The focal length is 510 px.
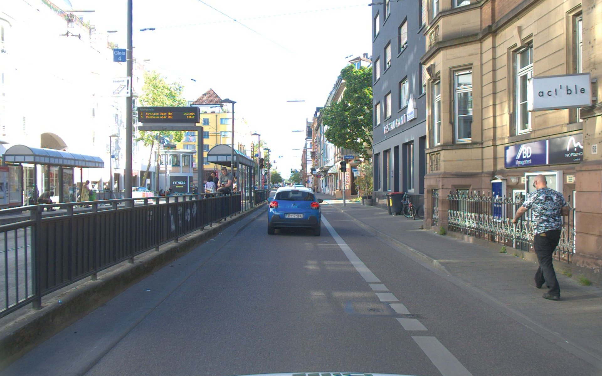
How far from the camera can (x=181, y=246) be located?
33.9 feet

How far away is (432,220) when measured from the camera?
16973 millimetres

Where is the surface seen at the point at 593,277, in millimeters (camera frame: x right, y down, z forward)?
(4490, 1373, 7915)

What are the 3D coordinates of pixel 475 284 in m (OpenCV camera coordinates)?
(2.88, 1.61, 8.61)

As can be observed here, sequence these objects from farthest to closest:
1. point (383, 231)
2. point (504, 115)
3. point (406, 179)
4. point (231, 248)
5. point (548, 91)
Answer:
point (406, 179) > point (383, 231) > point (504, 115) > point (231, 248) > point (548, 91)

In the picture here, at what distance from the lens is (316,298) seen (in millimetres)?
7237

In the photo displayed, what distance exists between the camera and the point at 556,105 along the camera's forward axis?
26.2ft

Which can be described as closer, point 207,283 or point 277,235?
point 207,283

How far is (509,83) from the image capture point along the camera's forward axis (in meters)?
13.2

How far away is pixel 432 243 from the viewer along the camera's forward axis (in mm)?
13019

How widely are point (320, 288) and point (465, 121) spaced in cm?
1267

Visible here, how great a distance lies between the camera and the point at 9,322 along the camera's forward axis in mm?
4406

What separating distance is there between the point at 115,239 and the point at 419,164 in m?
16.9

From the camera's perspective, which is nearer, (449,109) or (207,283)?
(207,283)

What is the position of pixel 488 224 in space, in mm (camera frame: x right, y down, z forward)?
(4441, 911, 12293)

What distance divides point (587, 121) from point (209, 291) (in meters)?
6.58

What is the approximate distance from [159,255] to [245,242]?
4.59 metres

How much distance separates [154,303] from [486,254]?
23.9 feet

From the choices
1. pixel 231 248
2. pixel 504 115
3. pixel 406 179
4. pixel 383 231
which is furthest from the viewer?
pixel 406 179

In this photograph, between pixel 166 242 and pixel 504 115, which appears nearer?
pixel 166 242

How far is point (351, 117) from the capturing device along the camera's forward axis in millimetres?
42948

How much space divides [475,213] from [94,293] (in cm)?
1000

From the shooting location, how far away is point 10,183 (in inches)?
867
